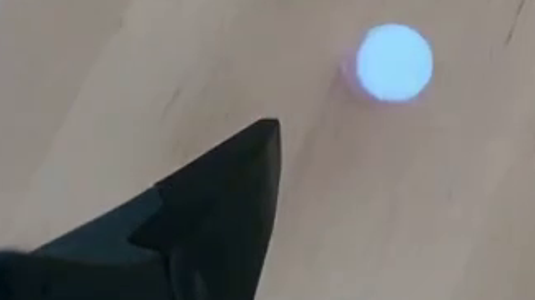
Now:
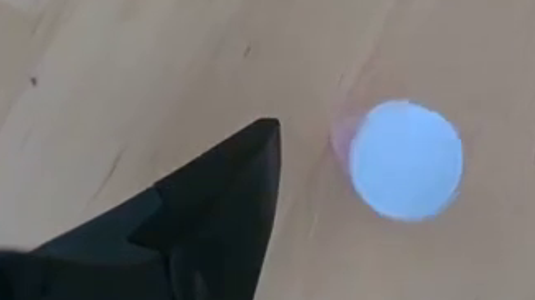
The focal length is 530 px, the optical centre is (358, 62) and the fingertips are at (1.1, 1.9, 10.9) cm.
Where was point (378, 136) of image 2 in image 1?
[376, 46]
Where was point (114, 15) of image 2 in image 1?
out of view
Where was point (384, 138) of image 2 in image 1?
[380, 47]
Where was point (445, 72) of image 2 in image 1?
[425, 22]
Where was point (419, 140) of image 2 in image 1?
[404, 49]
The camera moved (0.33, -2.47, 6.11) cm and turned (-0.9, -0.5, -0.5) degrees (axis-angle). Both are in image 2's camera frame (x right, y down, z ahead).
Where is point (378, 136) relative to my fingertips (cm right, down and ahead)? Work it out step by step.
Match in image 1: (376, 46)
Lens distortion: small
Without the rotation = (376, 46) rotated by (0.9, 0.5, 0.5) degrees = (381, 38)
Parallax in y = 38 - 136 = -98 px
Pixels from centre = 38 - 62 = -24 px
Depth = (focal length * move down - pixels from centre * move ahead) / parallax = (530 * (-2.47) - (-24) * 6.11) / (-98) = (-1309.1 - (-146.64)) / (-98) = -1162.46 / (-98) = 11.9 cm
Right of the camera = (x - centre x) * depth / focal length = (378 - 358) * 11.9 / 530 = 0.4 cm
Down from the camera = (y - centre y) * depth / focal length = (136 - 62) * 11.9 / 530 = 1.7 cm
Offset = (right, down, depth) - fingertips = (0.4, 1.7, 11.9) - (1.1, 1.9, 10.9) = (-0.7, -0.2, 1.0) cm
Would closing now pinch that exact spot? maybe
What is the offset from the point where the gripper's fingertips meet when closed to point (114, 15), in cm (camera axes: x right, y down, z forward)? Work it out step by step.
Match in image 1: out of view, so can't triangulate
Estimated depth ≈ 17.2 cm
Right of the camera = (x - centre x) * depth / focal length = (114 - 358) * 17.2 / 530 = -7.9 cm
Down from the camera = (y - centre y) * depth / focal length = (15 - 62) * 17.2 / 530 = -1.5 cm
Offset = (right, down, depth) - fingertips = (-7.9, -1.5, 17.2) - (1.1, 1.9, 10.9) = (-9.0, -3.4, 6.3) cm
Would closing now pinch that exact spot? no
